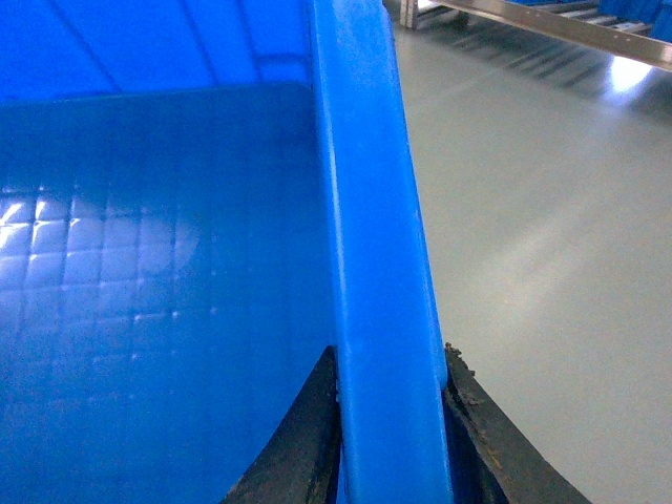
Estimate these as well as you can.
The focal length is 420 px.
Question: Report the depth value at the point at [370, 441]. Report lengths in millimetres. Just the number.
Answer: 67

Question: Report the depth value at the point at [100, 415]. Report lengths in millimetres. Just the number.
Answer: 211

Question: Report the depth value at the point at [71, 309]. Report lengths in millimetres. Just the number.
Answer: 230

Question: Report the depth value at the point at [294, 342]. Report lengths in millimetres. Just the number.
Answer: 219

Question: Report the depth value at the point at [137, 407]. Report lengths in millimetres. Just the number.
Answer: 212

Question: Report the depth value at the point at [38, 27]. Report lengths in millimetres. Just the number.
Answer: 219

